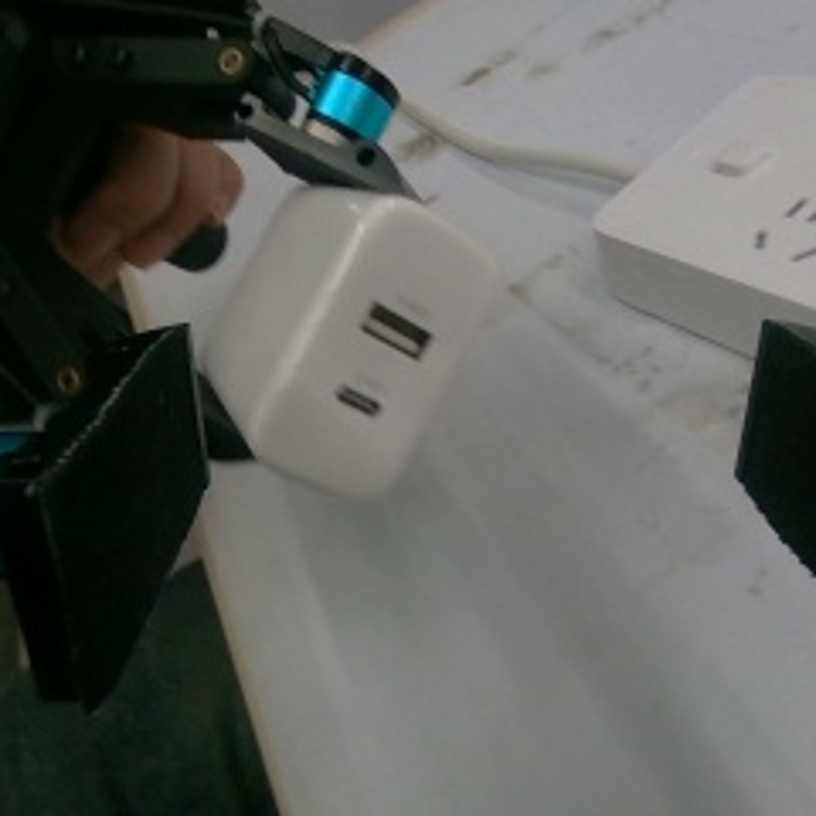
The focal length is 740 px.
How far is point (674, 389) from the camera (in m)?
0.21
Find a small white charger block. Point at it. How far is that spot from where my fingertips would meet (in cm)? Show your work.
Where the fingertips would meet: at (472, 450), depth ≈ 11.2 cm
Small white charger block: at (351, 314), depth ≈ 13.2 cm
Ahead = object depth - fingertip depth = 13.2 - 11.2 = 2.0 cm
Right of the fingertips ≈ -2.0 cm
Down from the fingertips ≈ -2.3 cm
Total distance = √(ahead² + right² + down²) = √(2.0² + (-2.0)² + (-2.3)²) = 3.6 cm
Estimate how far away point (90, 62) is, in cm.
15.3
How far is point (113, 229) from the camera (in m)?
0.20
